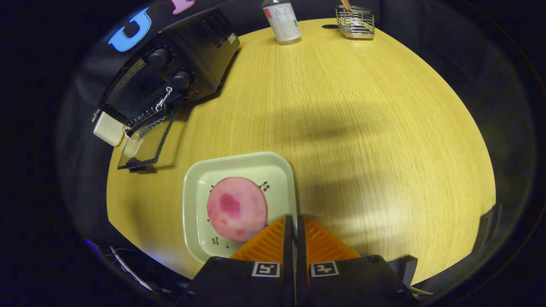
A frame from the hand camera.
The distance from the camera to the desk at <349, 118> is 6.7in.
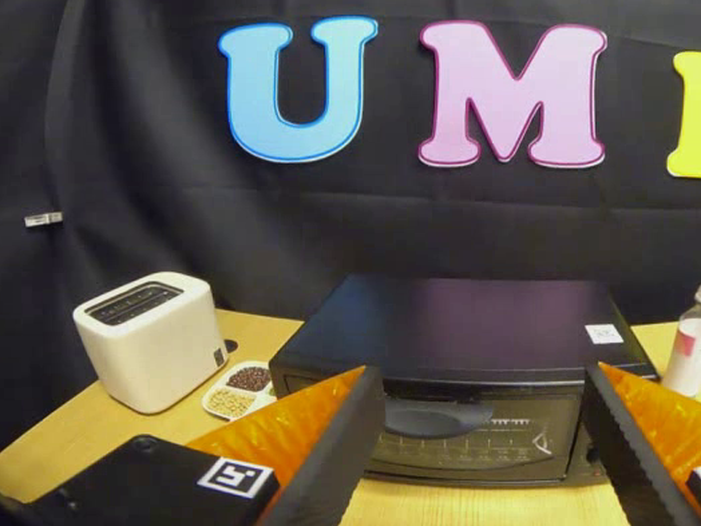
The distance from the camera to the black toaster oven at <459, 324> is 16.2in.
